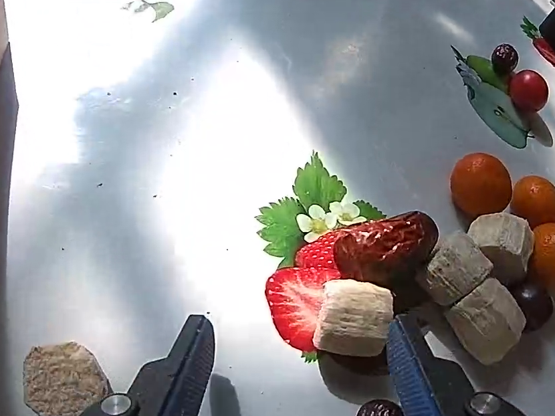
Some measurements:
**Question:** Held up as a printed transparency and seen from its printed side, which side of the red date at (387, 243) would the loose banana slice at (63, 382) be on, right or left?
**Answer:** left

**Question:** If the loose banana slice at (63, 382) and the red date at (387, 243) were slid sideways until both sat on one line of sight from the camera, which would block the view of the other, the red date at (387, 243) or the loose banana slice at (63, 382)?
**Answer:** the loose banana slice

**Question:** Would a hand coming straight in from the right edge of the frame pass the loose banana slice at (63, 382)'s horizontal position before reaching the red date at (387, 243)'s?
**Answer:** no

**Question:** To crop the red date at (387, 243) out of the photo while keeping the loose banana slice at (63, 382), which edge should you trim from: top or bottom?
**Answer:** top

